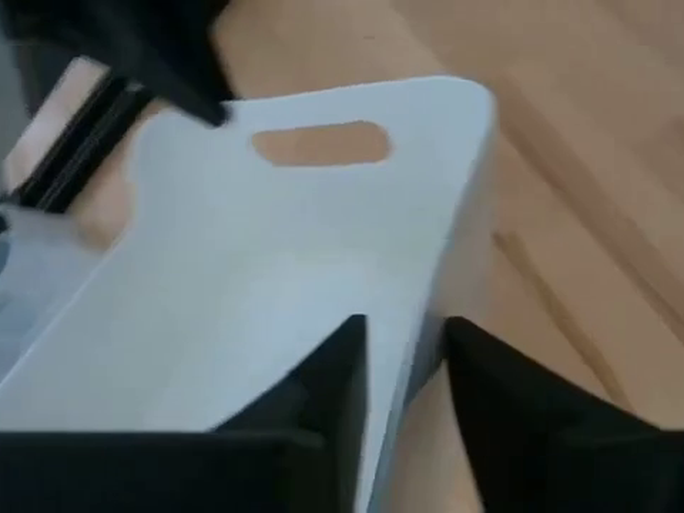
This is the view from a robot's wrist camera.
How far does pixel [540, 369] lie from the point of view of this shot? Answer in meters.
0.075m
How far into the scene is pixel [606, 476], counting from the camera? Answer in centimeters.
4.5cm
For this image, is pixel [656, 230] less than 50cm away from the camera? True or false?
true
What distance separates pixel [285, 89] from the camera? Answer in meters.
0.422m
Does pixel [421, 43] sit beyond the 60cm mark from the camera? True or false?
false
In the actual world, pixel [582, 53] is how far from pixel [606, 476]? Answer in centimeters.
30.9cm
